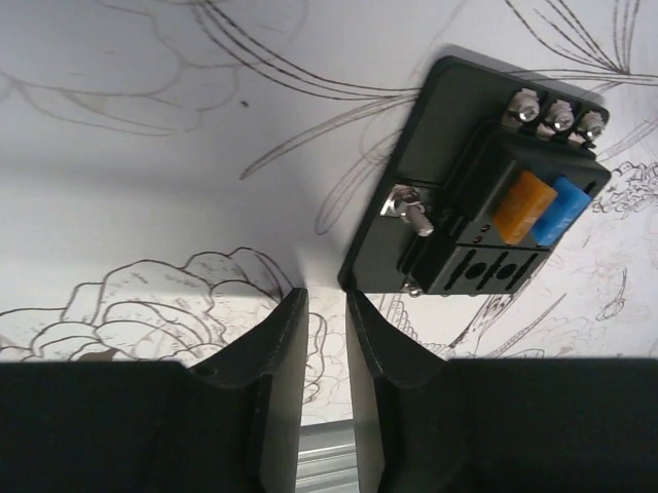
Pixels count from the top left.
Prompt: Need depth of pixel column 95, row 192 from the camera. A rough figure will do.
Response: 102 mm

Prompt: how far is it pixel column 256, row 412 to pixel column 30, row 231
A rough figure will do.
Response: 80 mm

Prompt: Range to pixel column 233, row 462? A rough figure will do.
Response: 63 mm

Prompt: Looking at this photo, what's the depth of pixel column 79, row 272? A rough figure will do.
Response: 116 mm

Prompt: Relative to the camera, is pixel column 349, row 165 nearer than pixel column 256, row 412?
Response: No

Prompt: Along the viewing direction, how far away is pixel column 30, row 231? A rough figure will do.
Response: 103 mm

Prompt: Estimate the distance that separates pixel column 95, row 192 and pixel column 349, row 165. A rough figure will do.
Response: 69 mm

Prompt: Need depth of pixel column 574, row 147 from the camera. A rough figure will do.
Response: 127 mm

